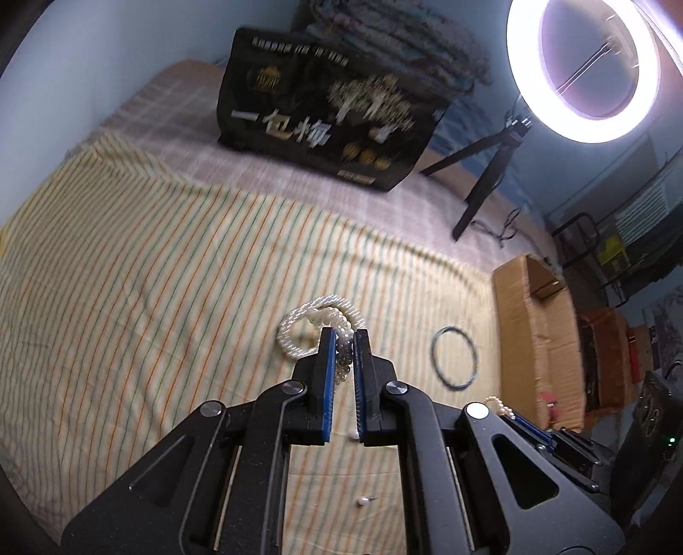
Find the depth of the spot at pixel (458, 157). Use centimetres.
34.2 centimetres.
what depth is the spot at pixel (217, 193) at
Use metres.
0.226 metres.
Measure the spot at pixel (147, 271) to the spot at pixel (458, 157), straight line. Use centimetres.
41.1 centimetres.
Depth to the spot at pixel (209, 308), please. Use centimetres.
18.3 centimetres.
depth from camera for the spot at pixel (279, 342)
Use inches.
7.7 inches.
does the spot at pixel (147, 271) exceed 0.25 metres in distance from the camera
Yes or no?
No.
